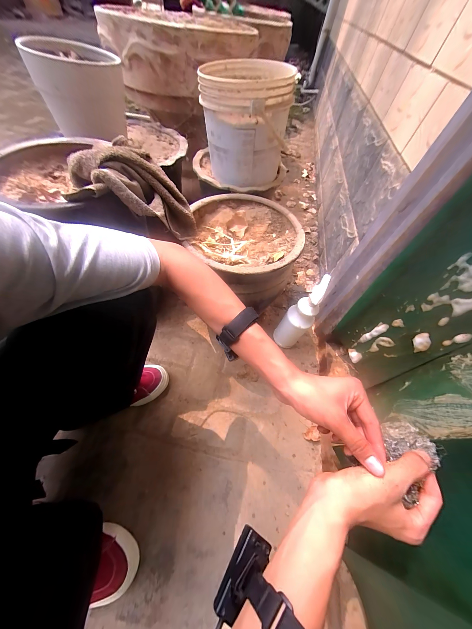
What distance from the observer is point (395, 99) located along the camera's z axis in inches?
23.21

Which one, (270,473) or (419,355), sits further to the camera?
(270,473)

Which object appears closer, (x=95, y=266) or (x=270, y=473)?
(x=95, y=266)

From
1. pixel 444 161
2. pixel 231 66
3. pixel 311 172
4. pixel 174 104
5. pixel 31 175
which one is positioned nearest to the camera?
pixel 444 161

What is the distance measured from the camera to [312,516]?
218 mm

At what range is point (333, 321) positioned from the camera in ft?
2.191

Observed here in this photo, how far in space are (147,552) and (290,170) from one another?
6.157ft

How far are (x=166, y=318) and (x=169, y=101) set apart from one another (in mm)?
726

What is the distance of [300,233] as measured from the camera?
1.775ft

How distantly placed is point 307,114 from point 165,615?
309.1 cm

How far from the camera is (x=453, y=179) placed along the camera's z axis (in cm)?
33.8

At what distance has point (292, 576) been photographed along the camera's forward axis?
7.39 inches

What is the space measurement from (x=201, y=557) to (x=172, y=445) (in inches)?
9.10

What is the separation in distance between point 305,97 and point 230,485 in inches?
118.77

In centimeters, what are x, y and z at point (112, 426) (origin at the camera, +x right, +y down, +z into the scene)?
(-33.8, 30.4, 56.9)

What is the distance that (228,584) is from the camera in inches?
8.36

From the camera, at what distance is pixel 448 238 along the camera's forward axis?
33.7 centimetres

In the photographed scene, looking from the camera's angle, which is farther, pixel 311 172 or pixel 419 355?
pixel 311 172

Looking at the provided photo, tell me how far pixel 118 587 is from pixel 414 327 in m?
0.760

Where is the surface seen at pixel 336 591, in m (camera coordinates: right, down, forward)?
(0.197, 0.542, 0.408)

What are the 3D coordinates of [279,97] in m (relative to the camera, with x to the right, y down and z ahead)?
(0.096, -0.484, 0.465)

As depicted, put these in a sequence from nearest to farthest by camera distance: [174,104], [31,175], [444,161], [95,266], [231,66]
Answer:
[95,266], [444,161], [31,175], [231,66], [174,104]

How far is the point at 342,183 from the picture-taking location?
35.11 inches
